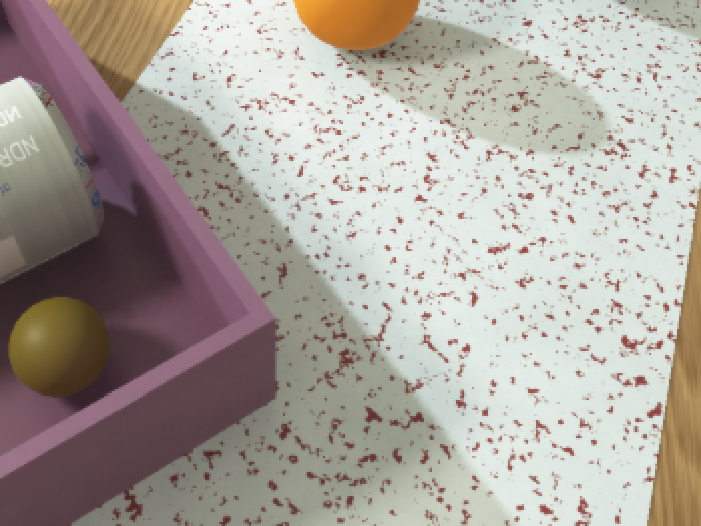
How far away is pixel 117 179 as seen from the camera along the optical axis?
447 millimetres

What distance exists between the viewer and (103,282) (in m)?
0.425

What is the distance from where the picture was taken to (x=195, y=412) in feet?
1.185

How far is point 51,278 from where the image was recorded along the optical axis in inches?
16.70

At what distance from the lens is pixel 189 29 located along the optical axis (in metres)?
0.524

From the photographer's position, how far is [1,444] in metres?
0.380

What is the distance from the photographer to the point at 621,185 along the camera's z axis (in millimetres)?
481

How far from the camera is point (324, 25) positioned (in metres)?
0.485
